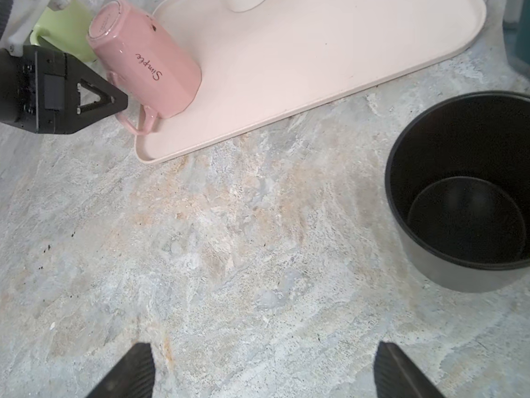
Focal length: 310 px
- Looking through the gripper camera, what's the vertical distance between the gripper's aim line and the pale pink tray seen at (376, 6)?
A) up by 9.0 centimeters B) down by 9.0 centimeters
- A)
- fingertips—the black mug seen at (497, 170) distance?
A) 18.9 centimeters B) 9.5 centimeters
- A)
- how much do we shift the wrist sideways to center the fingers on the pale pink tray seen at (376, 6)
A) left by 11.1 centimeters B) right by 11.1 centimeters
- B)
